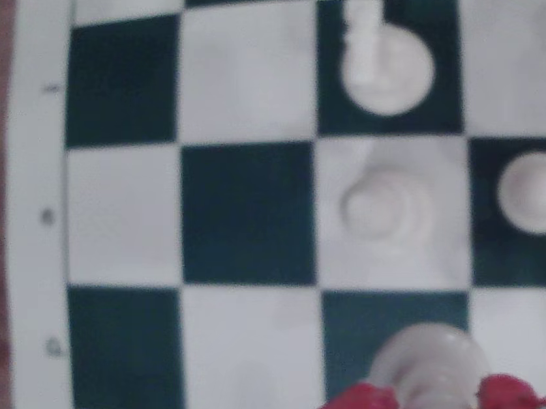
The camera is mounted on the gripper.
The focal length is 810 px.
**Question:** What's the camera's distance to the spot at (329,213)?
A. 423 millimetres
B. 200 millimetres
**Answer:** B. 200 millimetres

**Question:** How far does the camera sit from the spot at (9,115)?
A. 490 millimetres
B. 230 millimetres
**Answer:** B. 230 millimetres

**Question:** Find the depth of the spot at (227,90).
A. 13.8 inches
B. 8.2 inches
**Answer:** B. 8.2 inches

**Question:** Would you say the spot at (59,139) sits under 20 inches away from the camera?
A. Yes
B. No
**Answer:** A. Yes

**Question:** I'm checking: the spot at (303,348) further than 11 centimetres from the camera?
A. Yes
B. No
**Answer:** A. Yes

